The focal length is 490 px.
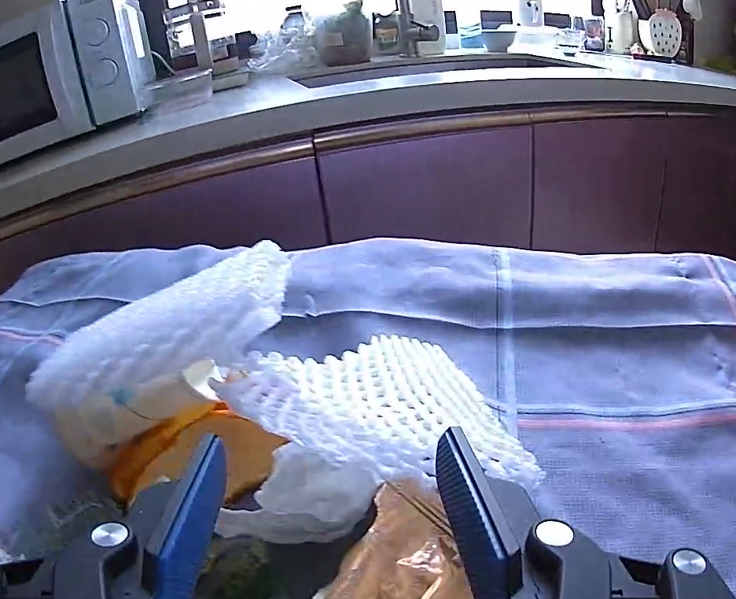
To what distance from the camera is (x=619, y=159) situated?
78.6 centimetres

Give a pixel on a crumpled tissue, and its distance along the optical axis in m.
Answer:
(310,496), 0.162 m

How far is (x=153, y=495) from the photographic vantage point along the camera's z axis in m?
0.09

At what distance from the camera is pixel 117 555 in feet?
0.23

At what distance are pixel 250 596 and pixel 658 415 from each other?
0.21 meters

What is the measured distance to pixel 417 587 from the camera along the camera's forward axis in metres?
0.13

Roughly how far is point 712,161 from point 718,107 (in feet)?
0.42

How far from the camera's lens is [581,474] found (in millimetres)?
197

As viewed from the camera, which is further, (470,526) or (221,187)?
(221,187)

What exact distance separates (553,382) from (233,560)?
18.4cm

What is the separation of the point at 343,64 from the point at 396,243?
0.85 m

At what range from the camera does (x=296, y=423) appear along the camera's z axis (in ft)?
0.53

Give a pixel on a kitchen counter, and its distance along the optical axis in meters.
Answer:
(405, 94), 0.640 meters

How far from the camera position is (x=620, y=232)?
0.86 m

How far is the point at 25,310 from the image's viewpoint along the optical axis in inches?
14.32

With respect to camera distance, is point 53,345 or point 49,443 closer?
point 49,443

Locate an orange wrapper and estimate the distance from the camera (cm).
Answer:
(161, 449), 19.6 cm

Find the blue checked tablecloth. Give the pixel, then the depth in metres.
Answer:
(680, 378), 0.234 metres

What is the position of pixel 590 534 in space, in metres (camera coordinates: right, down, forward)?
(0.095, 0.096, 0.170)

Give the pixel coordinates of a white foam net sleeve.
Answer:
(153, 346)

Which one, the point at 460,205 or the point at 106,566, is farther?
the point at 460,205

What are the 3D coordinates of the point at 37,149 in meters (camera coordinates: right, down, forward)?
(-0.585, -0.281, 0.690)
